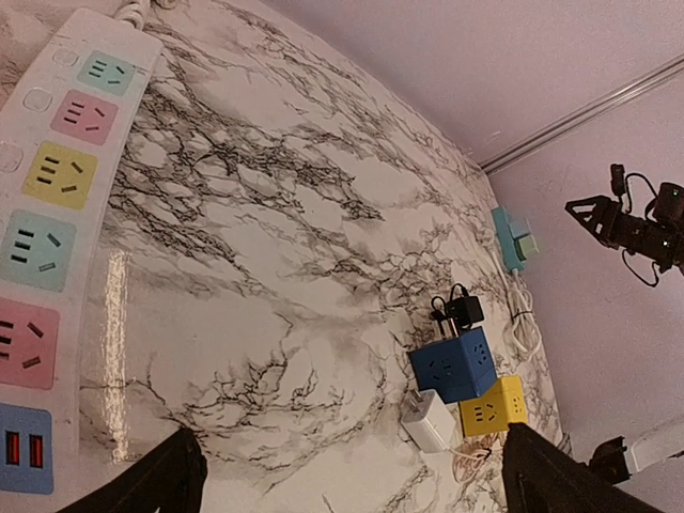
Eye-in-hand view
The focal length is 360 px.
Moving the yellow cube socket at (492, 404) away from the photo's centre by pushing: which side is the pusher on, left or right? left
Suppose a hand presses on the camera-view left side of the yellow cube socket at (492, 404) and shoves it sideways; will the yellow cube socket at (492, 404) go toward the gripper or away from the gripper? away from the gripper
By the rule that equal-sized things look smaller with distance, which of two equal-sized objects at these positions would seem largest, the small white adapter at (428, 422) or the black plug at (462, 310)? the small white adapter
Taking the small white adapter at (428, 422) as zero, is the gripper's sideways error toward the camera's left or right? left
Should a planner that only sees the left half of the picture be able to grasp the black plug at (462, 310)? no
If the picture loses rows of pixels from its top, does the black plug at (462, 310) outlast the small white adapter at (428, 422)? no
